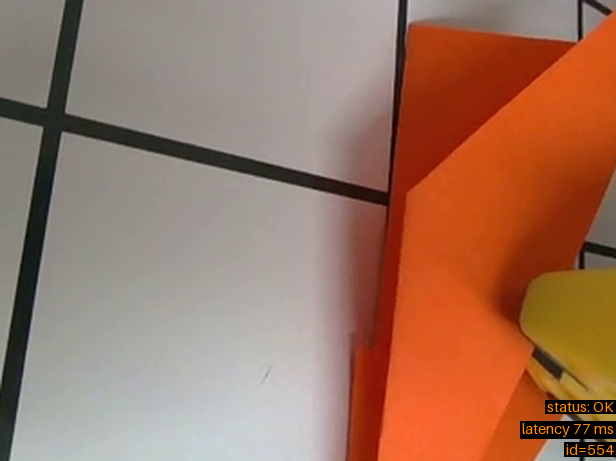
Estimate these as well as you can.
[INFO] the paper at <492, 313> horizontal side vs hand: right
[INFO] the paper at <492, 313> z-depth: 7.1in
